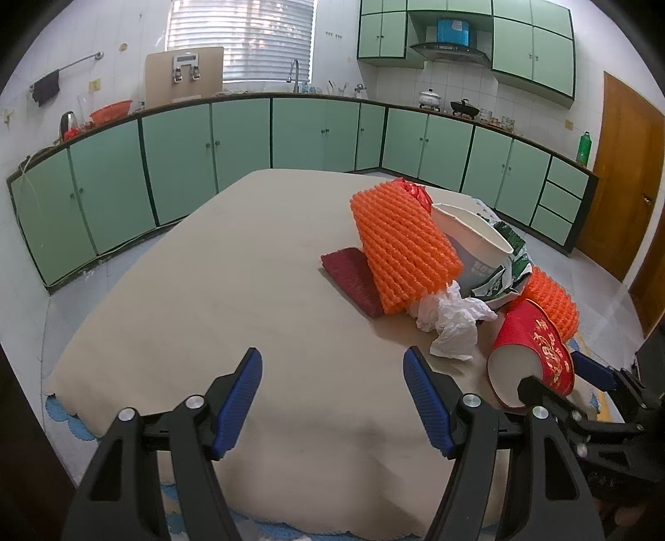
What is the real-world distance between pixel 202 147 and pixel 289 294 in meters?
1.490

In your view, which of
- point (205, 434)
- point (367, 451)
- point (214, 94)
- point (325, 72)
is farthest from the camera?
point (325, 72)

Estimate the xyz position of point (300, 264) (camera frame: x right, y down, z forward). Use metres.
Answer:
(-0.033, -0.020, 0.256)

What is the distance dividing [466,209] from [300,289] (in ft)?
1.222

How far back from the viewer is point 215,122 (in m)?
1.184

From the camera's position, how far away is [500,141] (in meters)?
1.519

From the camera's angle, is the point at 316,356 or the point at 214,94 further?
the point at 214,94

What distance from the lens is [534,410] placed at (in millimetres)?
60

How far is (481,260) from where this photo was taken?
17.9 cm

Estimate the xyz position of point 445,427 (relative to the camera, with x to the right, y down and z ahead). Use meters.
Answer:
(0.035, 0.045, 0.065)

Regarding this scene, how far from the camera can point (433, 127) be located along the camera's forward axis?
1.892 meters

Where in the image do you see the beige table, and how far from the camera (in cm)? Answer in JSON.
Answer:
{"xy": [215, 291], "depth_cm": 21.5}

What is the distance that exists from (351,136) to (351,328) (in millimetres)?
2263

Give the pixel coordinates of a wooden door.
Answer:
(624, 167)

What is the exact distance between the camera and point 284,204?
14.92 inches

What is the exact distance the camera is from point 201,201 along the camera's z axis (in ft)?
4.623

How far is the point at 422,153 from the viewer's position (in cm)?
210.7

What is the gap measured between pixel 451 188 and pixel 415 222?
229.3 cm

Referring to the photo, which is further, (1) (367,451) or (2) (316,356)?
(2) (316,356)
